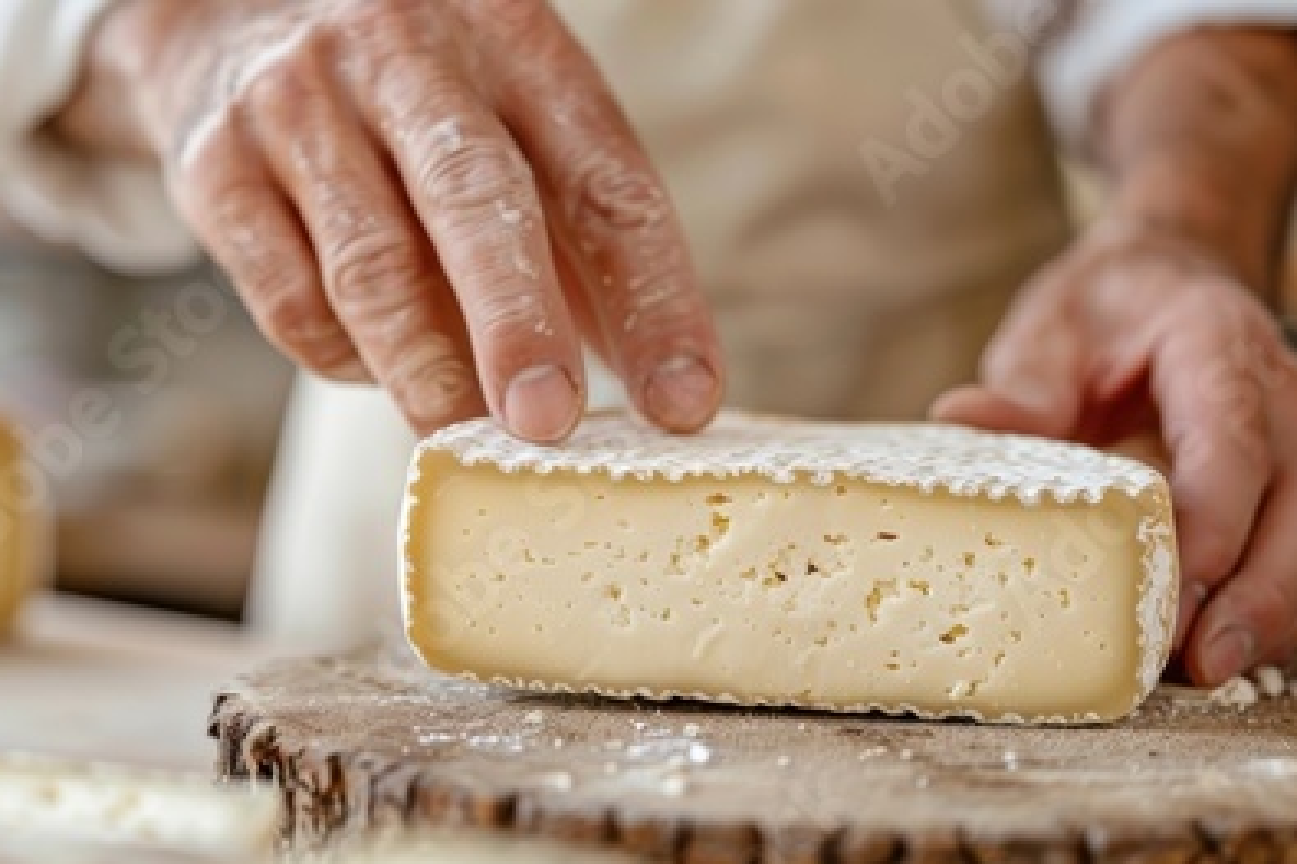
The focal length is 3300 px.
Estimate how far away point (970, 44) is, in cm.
100.0
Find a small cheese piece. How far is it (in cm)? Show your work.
Pixel: (796, 566)
Opposite edges: (402, 546), (1170, 586)
Size in the image = sqrt((1170 - 402)**2 + (586 - 546)**2) = 769 px
True size ~ 17.0 cm
Depth = focal length * true size / size in the image = 3300 * 17.0 / 769 = 73.0 cm
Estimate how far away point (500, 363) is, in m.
0.747
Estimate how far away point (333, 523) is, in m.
1.069
